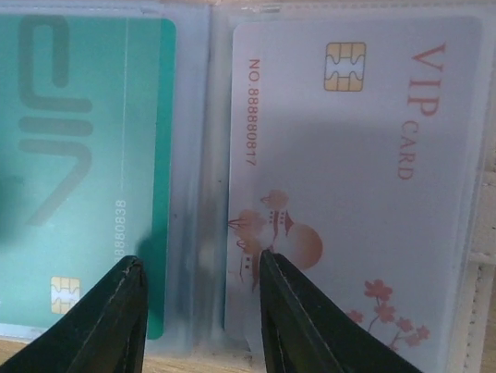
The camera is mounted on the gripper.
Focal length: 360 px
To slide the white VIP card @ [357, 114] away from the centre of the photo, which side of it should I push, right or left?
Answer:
Left
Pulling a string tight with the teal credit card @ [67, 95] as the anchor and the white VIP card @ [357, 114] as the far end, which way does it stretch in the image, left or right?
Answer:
Right
